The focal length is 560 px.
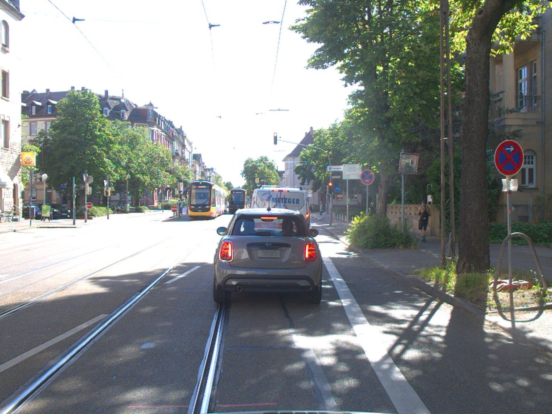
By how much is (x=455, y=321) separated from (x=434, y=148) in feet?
64.7

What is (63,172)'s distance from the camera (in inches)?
2368

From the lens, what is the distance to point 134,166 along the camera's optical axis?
7233 centimetres

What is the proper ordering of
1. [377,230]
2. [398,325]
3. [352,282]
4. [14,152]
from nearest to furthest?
[398,325], [352,282], [377,230], [14,152]

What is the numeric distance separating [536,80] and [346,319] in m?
25.3

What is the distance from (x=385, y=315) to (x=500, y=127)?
73.7 feet

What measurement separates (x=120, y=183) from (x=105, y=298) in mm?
70176

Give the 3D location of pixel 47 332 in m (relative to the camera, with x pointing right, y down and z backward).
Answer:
(-2.71, 1.42, -6.62)

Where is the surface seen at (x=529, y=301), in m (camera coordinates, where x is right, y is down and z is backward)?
(4.06, 1.44, -8.91)

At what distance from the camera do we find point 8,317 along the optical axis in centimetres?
755

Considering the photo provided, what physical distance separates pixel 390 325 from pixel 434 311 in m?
1.47

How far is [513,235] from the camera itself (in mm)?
21377

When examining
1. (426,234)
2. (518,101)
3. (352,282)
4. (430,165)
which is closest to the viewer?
(352,282)

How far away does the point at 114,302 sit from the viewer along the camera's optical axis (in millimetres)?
8709

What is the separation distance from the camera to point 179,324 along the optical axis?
7.23 m

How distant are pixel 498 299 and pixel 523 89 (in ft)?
78.0

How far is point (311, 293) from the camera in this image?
28.6ft

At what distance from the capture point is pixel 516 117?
2718 centimetres

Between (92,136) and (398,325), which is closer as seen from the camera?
(398,325)

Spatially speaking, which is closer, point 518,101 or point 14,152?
point 518,101

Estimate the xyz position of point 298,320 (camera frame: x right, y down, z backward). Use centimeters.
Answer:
(31, 147, -757)

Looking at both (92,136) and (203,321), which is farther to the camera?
(92,136)

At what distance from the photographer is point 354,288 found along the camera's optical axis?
10.5 m
